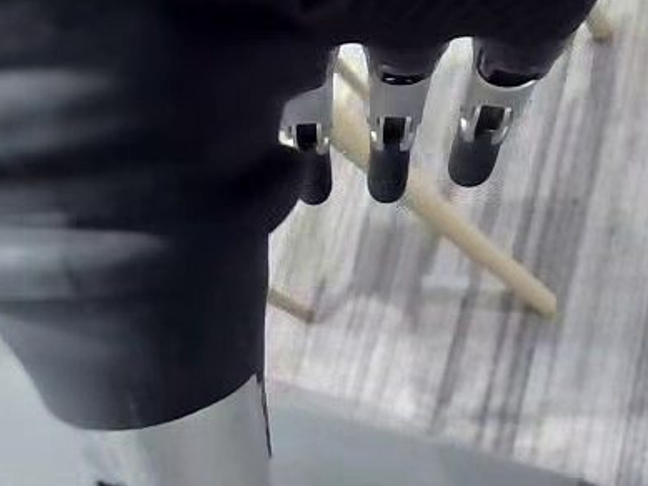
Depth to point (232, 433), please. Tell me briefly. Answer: I'd estimate 6.1 centimetres.
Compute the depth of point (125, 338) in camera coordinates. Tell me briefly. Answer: Around 5.1 centimetres.
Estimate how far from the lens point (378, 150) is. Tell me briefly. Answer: 17.0 centimetres, roughly.
